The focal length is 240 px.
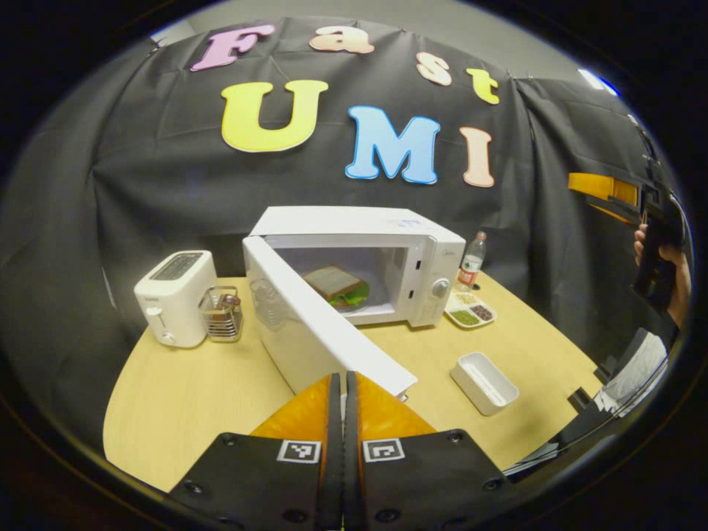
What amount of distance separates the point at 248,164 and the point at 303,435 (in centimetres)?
75.4

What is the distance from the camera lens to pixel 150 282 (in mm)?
354

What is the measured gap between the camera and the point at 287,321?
23.8cm

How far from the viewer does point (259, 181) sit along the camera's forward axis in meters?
0.65

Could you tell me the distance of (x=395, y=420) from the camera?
83 mm

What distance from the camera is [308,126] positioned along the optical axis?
617mm

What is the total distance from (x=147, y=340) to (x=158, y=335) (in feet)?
0.28

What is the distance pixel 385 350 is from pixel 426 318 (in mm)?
148

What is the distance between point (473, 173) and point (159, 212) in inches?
47.21

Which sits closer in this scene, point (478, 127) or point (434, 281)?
point (434, 281)

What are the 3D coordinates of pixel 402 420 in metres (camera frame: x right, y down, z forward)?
(0.023, 0.078, 0.082)

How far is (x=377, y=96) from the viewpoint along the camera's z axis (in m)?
0.63

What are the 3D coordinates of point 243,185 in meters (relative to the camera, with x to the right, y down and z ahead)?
(-0.338, -0.284, 0.631)

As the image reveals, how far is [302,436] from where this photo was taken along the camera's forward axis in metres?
0.07

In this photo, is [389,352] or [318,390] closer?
[318,390]

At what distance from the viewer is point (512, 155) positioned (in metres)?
0.83

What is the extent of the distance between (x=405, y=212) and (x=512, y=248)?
67.8cm

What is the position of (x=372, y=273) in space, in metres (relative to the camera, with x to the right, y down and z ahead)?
(0.056, 0.028, 0.697)

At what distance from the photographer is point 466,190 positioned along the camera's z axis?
2.861ft

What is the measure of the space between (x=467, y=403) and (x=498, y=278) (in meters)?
0.84

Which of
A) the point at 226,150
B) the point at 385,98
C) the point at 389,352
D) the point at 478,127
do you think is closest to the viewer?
the point at 389,352

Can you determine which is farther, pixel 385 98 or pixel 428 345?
pixel 385 98

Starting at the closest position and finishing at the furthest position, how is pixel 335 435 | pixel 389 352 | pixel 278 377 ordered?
1. pixel 335 435
2. pixel 278 377
3. pixel 389 352
